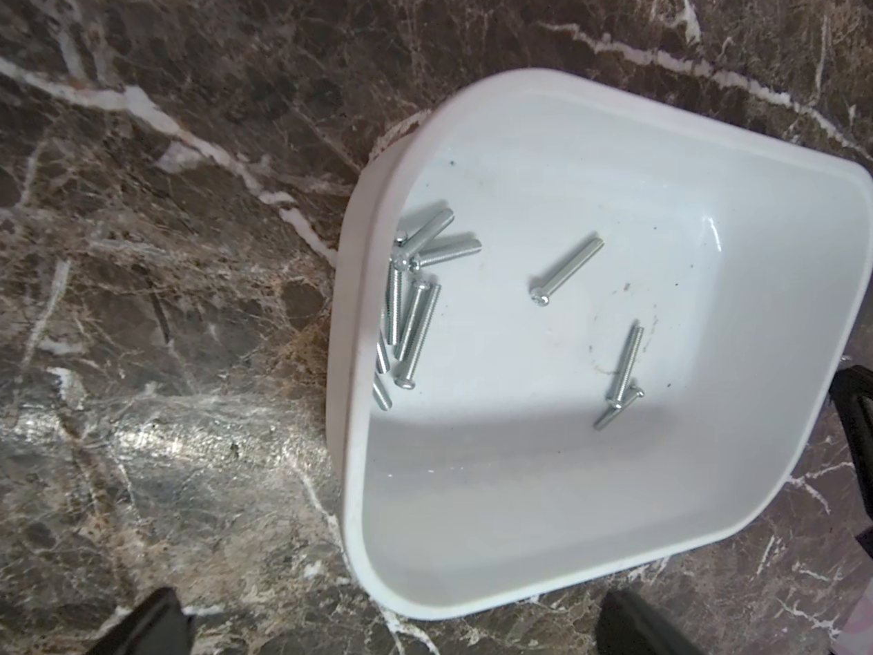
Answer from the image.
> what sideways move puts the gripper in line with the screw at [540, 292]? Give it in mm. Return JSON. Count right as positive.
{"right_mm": 68}
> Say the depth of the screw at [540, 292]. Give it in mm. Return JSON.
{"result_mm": 216}
